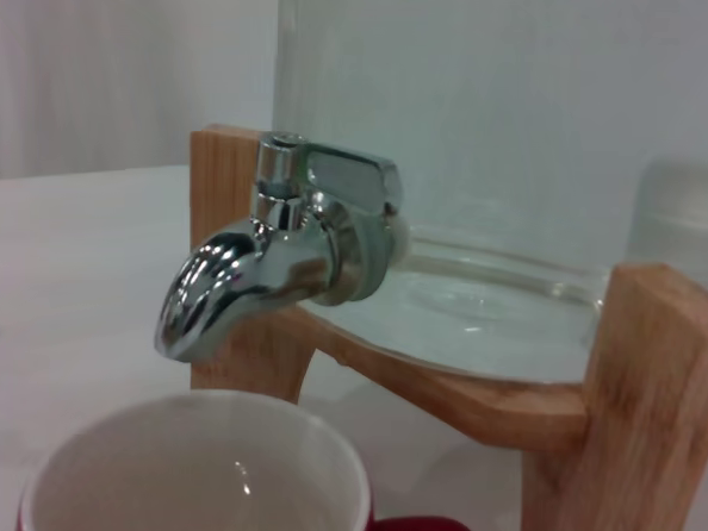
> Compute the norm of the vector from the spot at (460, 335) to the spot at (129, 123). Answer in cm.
75.6 centimetres
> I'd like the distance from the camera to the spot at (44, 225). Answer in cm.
58.4 centimetres
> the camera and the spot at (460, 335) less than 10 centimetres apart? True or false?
False
